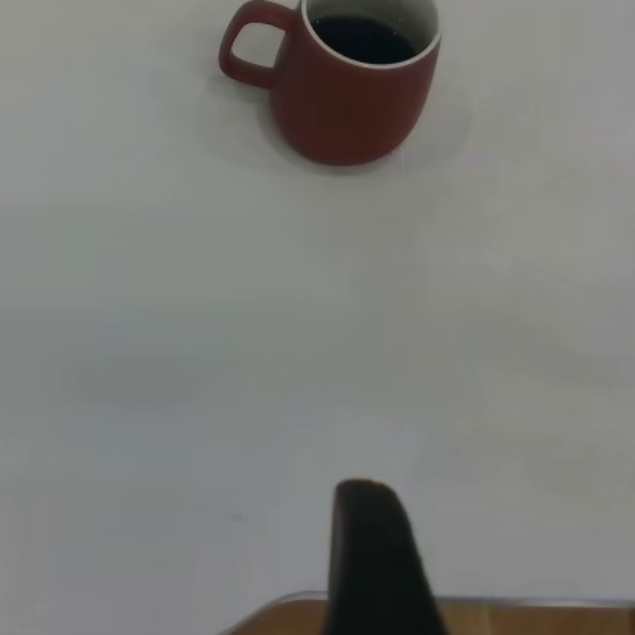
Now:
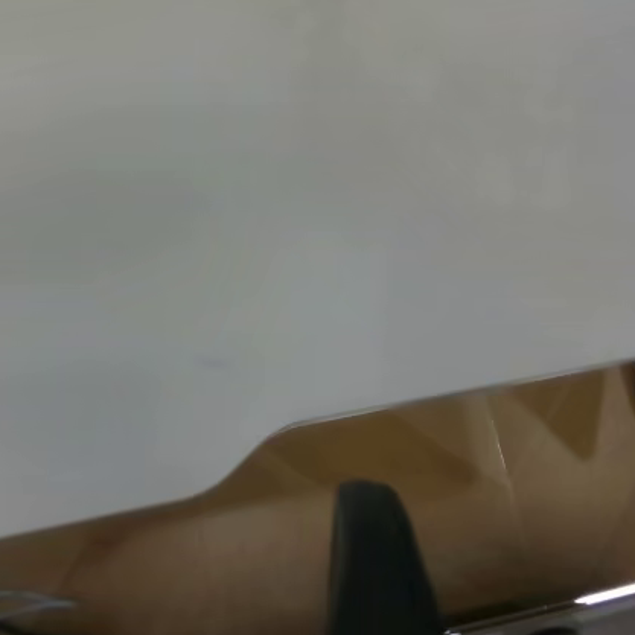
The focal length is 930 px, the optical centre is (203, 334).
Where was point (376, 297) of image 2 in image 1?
[404, 487]
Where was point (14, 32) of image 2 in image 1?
[124, 192]
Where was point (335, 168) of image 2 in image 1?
[385, 362]
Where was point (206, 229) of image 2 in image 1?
[256, 390]
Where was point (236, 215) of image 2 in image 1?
[286, 384]
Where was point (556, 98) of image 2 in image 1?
[599, 344]
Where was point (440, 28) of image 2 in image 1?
[500, 263]
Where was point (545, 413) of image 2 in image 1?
out of view
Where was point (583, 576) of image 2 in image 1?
out of view
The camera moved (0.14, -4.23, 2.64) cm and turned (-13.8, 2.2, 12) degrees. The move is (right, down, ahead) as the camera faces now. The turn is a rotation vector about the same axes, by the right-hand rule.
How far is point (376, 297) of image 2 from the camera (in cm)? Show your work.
Match in image 1: (404, 487)
Lens distortion: small
Corrected for the turn = (404, 487) rotated by (13.8, -2.2, -12) degrees = (370, 222)
Parallax in y = 222 - 297 = -75 px
Pixels from centre = 222 - 334 = -112 px
Depth = (focal length * move down - pixels from centre * move ahead) / parallax = (930 * (-4.23) - (-112) * 2.64) / (-75) = (-3933.9 - (-295.68)) / (-75) = -3638.22 / (-75) = 48.5 cm
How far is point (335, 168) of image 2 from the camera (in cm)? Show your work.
Match in image 1: (385, 362)
Lens distortion: small
Corrected for the turn = (385, 362) rotated by (13.8, -2.2, -12) degrees = (331, 101)
Parallax in y = 101 - 168 = -67 px
Pixels from centre = 101 - 334 = -233 px
Depth = (focal length * move down - pixels from centre * move ahead) / parallax = (930 * (-4.23) - (-233) * 2.64) / (-67) = (-3933.9 - (-615.12)) / (-67) = -3318.78 / (-67) = 49.5 cm
